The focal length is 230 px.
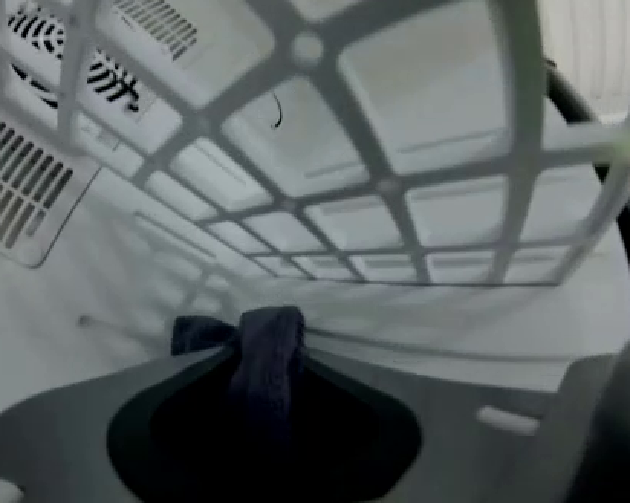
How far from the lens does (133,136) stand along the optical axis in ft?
0.16

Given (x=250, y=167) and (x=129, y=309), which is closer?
(x=250, y=167)

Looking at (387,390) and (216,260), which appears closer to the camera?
(387,390)

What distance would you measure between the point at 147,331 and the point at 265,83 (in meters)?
0.13

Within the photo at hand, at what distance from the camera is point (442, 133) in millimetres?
134

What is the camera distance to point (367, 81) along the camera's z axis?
0.18m

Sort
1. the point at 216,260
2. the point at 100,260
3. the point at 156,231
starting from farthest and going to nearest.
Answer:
the point at 216,260
the point at 156,231
the point at 100,260

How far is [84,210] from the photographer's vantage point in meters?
0.07

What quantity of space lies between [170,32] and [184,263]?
0.16m

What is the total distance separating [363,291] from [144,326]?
114 millimetres

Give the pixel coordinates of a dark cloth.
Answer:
[269,361]

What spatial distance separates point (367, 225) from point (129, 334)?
143 millimetres

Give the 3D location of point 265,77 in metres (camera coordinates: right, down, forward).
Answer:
(-0.007, -0.031, 0.034)

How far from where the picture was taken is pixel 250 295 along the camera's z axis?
14.7cm

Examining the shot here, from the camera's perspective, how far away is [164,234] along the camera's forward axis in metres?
0.11

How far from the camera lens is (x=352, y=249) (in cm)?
8.9

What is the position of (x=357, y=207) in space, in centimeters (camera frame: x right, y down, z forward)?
(2.6, -2.7, 14.4)

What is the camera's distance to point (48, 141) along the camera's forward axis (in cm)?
5.4
